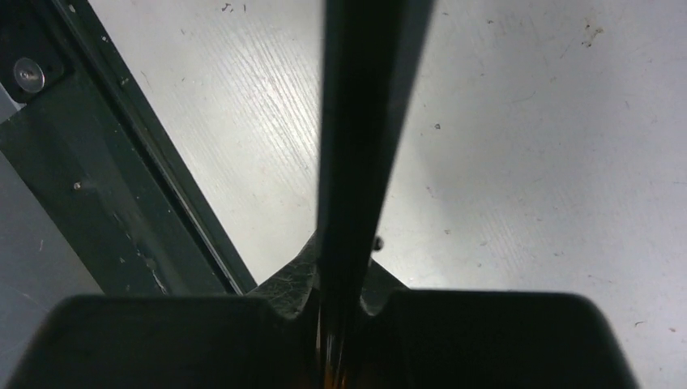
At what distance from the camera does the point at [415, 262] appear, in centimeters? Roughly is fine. It's roughly 33 cm from the lens.
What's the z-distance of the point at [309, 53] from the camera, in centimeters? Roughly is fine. Somewhere near 29 cm.
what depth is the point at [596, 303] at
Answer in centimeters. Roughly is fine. Around 31 cm.
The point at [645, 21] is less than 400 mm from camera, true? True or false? true
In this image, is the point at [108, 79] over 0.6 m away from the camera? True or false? false
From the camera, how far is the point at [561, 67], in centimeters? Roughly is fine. Looks like 27 cm.
